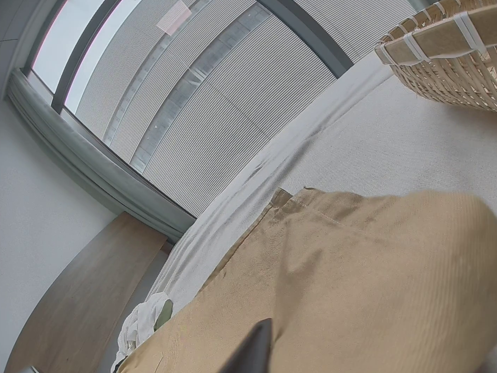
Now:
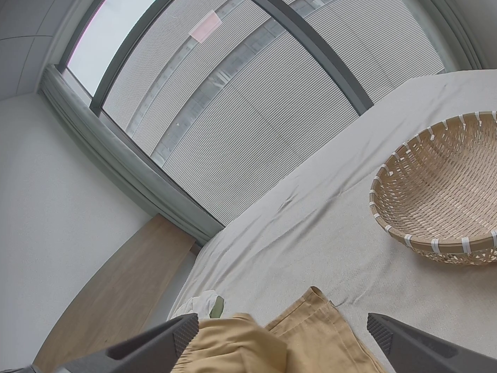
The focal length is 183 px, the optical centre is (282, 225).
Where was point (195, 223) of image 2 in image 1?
[167, 220]
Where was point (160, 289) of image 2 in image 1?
[126, 296]
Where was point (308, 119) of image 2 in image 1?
[282, 88]
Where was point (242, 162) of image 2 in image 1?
[211, 142]
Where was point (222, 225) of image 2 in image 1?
[195, 218]
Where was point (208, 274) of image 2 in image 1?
[169, 274]
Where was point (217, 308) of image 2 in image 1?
[165, 315]
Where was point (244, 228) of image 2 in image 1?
[210, 213]
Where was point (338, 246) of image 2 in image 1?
[327, 186]
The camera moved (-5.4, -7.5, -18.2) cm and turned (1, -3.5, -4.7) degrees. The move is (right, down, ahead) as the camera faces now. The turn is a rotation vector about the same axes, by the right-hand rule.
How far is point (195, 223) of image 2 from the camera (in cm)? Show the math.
Match in image 1: (167, 220)
Lens distortion: too large to triangulate
Estimated depth ~ 134.6 cm
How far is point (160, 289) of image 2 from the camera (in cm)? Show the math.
Match in image 1: (126, 296)
Lens distortion: too large to triangulate
Estimated depth ~ 97.6 cm
